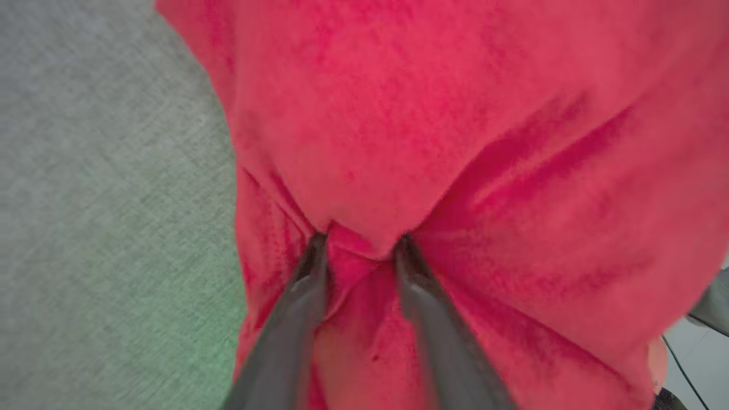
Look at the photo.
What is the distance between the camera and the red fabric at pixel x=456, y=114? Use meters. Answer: 0.079
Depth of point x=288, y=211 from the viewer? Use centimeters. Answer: 8.0
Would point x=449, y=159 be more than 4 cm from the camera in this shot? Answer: yes
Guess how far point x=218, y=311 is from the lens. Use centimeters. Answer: 8.5
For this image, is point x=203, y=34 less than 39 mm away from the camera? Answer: no
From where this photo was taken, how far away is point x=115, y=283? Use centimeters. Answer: 7.9
